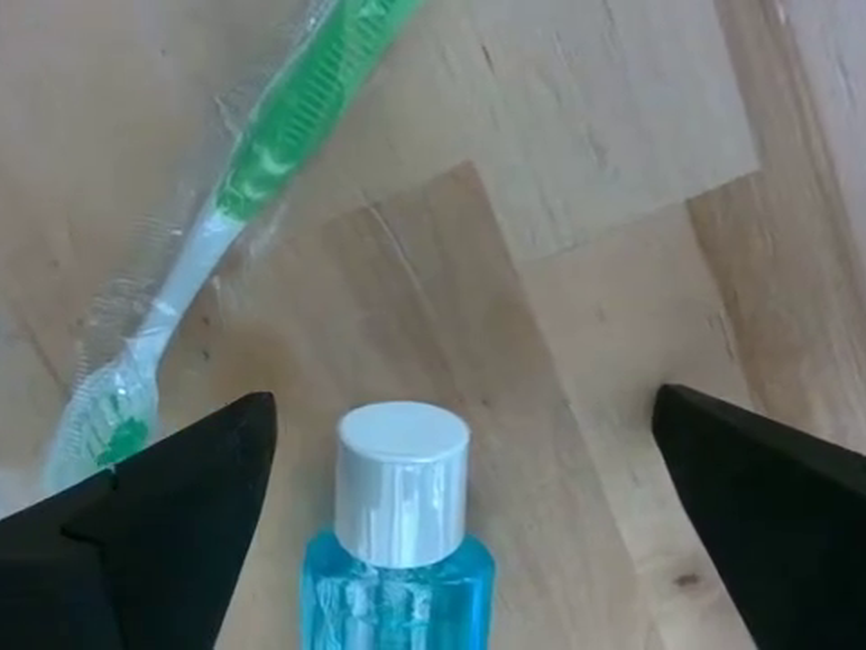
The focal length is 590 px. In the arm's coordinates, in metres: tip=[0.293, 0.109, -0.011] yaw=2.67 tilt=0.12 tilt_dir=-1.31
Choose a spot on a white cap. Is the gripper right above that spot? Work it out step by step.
White cap: at (403, 454)
Where the gripper would land: (482, 419)
Gap right in the image ≈ -0.013 m
Gap up in the image ≈ 0.000 m
Image right, in the arm's axes = (cos(yaw), sin(yaw)) = (cos(2.67), sin(2.67)) = (-0.891, 0.454)
Image up, in the arm's axes = (-sin(yaw), cos(yaw)) = (-0.454, -0.891)
Move = gap right × image right + gap up × image up = -0.013 × (-0.891, 0.454) + 0.000 × (-0.454, -0.891) = (0.012, -0.006) m
New position = tip + move = (0.293, 0.109) + (0.012, -0.006) = (0.305, 0.103) m
Length of the move = √(0.012² + (-0.006)²) = 0.013 m
Lined up (within 0.02 m)? 0.013 < 0.02, so yes
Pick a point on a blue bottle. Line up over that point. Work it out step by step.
Blue bottle: at (396, 571)
Where the gripper would land: (482, 419)
Gap right in the image ≈ -0.015 m
Gap up in the image ≈ -0.022 m
Image right, in the arm's axes = (cos(yaw), sin(yaw)) = (cos(2.67), sin(2.67)) = (-0.891, 0.454)
Image up, in the arm's axes = (-sin(yaw), cos(yaw)) = (-0.454, -0.891)
Move = gap right × image right + gap up × image up = -0.015 × (-0.891, 0.454) + (-0.022) × (-0.454, -0.891) = (0.023, 0.013) m
New position = tip + move = (0.293, 0.109) + (0.023, 0.013) = (0.316, 0.122) m
Length of the move = √(0.023² + 0.013²) = 0.026 m
Already lined up (within 0.02 m)? 0.026 ≥ 0.02, so no
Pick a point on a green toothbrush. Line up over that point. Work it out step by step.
Green toothbrush: at (107, 427)
Where the gripper would land: (482, 419)
Gap right in the image ≈ -0.069 m
Gap up in the image ≈ -0.001 m
Image right, in the arm's axes = (cos(yaw), sin(yaw)) = (cos(2.67), sin(2.67)) = (-0.891, 0.454)
Image up, in the arm's axes = (-sin(yaw), cos(yaw)) = (-0.454, -0.891)
Move = gap right × image right + gap up × image up = -0.069 × (-0.891, 0.454) + (-0.001) × (-0.454, -0.891) = (0.062, -0.030) m
New position = tip + move = (0.293, 0.109) + (0.062, -0.030) = (0.355, 0.079) m
Length of the move = √(0.062² + (-0.030)²) = 0.069 m
Already lined up (within 0.02 m)? 0.069 ≥ 0.02, so no
